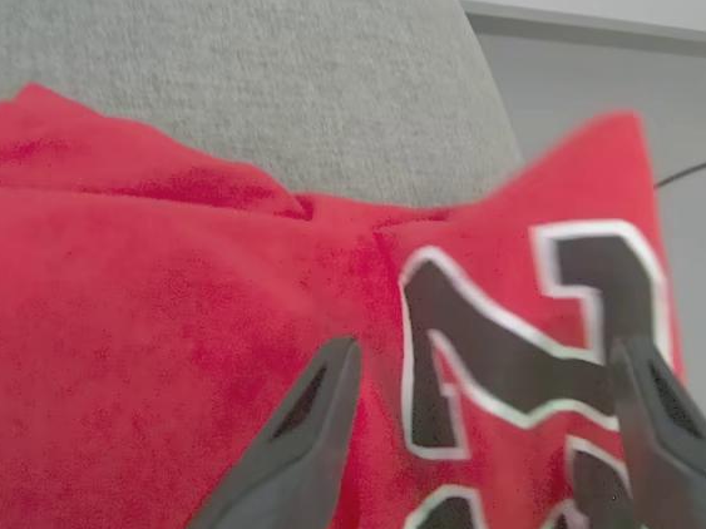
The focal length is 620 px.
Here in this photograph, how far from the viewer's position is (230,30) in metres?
0.222

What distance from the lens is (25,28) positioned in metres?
0.220

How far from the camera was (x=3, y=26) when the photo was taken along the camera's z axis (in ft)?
0.714

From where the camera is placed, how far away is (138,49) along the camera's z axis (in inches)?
8.76

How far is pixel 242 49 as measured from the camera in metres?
0.219
